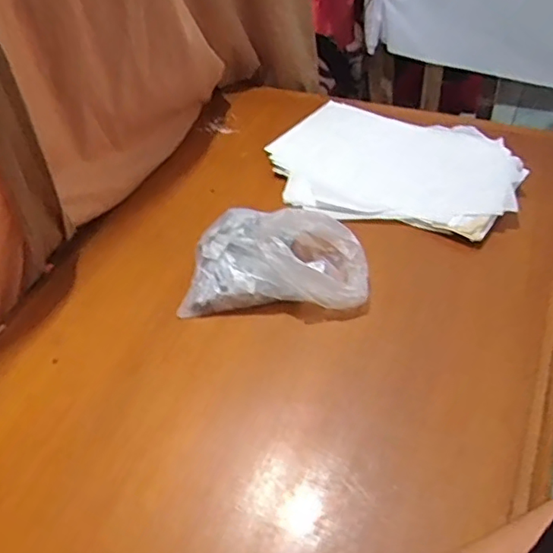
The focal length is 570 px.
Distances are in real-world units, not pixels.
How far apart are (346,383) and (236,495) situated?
20.7 cm

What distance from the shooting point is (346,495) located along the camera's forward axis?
0.659m

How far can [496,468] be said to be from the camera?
0.673 meters

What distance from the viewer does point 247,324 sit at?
843 mm

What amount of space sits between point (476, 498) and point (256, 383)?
0.303 meters

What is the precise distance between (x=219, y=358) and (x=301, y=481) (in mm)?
213

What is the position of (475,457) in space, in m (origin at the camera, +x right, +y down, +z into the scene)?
(0.239, 0.217, 0.687)

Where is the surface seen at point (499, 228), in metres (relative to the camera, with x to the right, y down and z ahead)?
(0.357, -0.077, 0.919)

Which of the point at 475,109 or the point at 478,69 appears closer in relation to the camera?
the point at 478,69

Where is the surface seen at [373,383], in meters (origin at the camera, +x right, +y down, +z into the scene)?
(0.130, 0.143, 0.769)

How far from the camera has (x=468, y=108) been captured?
229.4cm

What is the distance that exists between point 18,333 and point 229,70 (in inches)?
27.68

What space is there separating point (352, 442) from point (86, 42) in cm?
68.3

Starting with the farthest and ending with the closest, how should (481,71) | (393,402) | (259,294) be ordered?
(481,71), (259,294), (393,402)

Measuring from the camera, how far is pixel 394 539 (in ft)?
2.048

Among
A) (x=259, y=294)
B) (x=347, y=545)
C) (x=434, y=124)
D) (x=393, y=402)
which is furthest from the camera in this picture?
(x=434, y=124)

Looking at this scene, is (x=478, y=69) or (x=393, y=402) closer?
(x=393, y=402)

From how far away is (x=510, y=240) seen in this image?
2.964 feet

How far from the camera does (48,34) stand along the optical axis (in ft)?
2.660

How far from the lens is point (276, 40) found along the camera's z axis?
1.221 meters

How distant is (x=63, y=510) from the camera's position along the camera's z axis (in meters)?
0.673

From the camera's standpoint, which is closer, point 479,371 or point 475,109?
point 479,371

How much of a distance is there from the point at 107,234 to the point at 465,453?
695 millimetres
